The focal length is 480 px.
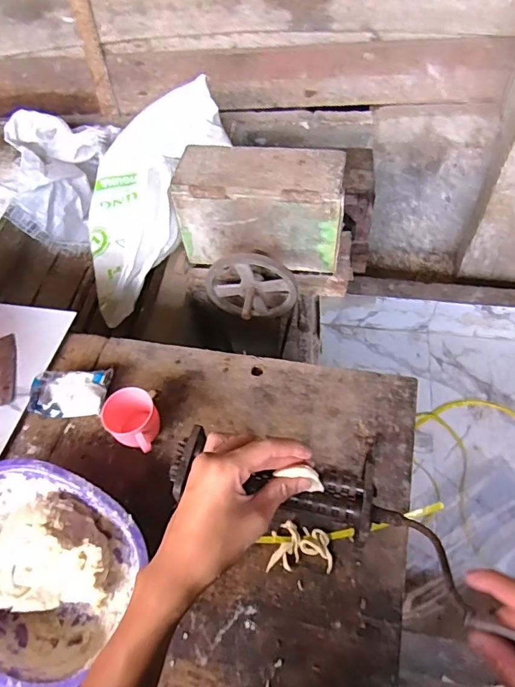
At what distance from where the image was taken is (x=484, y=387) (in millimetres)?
1690

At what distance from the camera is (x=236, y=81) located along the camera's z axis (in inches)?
63.49

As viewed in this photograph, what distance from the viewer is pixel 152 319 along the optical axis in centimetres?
122.4

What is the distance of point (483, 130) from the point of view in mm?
1661

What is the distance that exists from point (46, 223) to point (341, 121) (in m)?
1.039

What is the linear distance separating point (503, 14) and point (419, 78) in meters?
0.265

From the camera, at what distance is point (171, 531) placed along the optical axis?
368 millimetres

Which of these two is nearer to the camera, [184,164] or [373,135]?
[184,164]

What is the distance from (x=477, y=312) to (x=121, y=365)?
1314 mm

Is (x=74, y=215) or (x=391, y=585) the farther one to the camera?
(x=74, y=215)

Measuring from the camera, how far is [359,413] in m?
0.731

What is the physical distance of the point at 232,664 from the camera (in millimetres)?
566

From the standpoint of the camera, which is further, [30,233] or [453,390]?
[453,390]

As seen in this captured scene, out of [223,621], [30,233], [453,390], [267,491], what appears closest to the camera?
[267,491]

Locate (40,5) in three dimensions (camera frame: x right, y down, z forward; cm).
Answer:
(-68.2, -105.9, 151.6)

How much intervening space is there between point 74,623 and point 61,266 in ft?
3.814

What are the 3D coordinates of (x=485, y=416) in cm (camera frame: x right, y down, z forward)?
(75.4, 24.1, 160.3)

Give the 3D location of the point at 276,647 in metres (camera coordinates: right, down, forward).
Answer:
(0.022, 0.358, 0.570)

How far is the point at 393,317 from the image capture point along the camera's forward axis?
175.5 cm

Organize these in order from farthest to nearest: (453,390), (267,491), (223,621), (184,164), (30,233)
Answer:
(453,390), (30,233), (184,164), (223,621), (267,491)

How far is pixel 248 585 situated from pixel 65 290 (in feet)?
3.832

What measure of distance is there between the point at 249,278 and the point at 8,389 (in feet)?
1.702

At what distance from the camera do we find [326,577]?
608 millimetres
